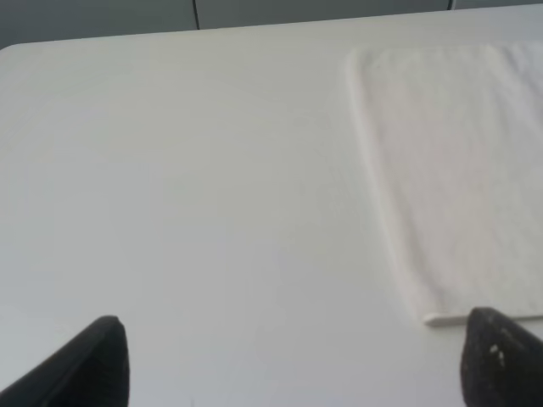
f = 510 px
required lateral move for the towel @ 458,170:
right
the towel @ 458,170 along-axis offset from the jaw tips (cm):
37
